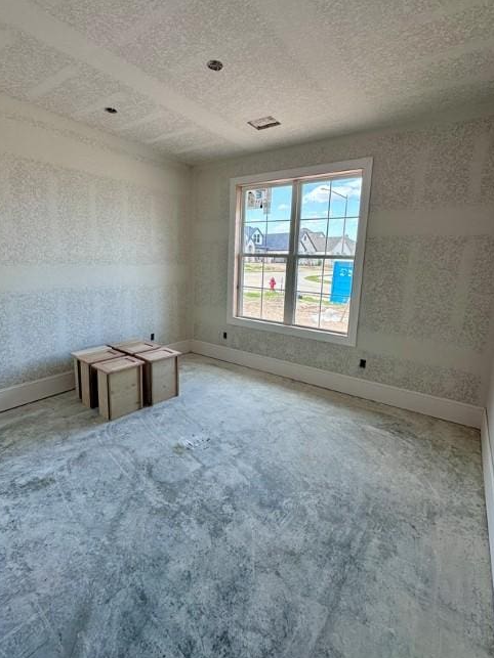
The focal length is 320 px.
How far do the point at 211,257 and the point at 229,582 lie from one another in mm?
3611

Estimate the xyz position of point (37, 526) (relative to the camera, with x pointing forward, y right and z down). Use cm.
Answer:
(171, -111, 103)

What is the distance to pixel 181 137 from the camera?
325 cm

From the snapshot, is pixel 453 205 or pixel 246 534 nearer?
pixel 246 534

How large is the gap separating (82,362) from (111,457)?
1088 mm

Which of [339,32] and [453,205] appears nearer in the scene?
[339,32]

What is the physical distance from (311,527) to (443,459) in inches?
49.6

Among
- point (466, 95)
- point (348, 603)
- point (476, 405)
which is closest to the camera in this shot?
point (348, 603)

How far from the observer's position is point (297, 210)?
3.61m

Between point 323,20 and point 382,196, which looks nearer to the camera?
point 323,20

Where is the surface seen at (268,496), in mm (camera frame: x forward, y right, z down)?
(2007, 119, 1004)

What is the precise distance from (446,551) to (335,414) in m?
1.38

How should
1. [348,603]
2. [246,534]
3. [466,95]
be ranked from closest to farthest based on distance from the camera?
[348,603] → [246,534] → [466,95]

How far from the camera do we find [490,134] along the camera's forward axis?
2.53 meters

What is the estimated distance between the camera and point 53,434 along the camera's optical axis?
2.53 metres

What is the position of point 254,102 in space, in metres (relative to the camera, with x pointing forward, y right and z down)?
(2.49, 0.06, -1.85)

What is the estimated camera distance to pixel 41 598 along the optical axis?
1.37m

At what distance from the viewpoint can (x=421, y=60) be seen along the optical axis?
1.95 m

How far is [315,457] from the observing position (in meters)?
2.41

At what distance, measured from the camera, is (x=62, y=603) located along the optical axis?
4.46 ft

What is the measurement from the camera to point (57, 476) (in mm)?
2073

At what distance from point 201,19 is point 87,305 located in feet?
8.80

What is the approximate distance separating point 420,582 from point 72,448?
2239mm
